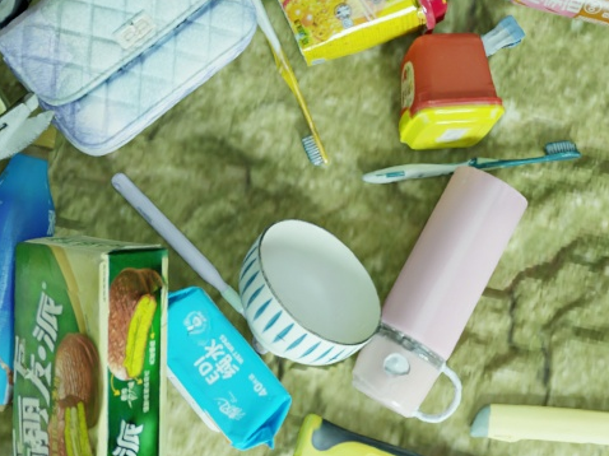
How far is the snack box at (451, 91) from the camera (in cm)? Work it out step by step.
Edges: (451, 33), (451, 148)
Physical span across the view ≈ 9.5 cm
Apparent span = 148 − 33 = 115 px
Focal length ≈ 1170 px
Depth = focal length × physical span ÷ apparent span = 1170 × 9.5 ÷ 115 = 96.7 cm
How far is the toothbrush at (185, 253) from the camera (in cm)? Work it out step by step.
Edges: (114, 175), (244, 310)
Physical span across the view ≈ 15.2 cm
Apparent span = √((244 − 114)² + (310 − 175)²) = 187 px
Depth = focal length × physical span ÷ apparent span = 1170 × 15.2 ÷ 187 = 95.1 cm
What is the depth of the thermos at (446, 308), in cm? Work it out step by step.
Edges: (507, 182), (393, 411)
Physical span across the view ≈ 20.5 cm
Apparent span = √((507 − 393)² + (411 − 182)²) = 256 px
Depth = focal length × physical span ÷ apparent span = 1170 × 20.5 ÷ 256 = 93.7 cm
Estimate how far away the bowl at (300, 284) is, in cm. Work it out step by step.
Edges: (307, 222), (307, 365)
Physical span across the view ≈ 11.3 cm
Apparent span = 365 − 222 = 143 px
Depth = focal length × physical span ÷ apparent span = 1170 × 11.3 ÷ 143 = 92.5 cm
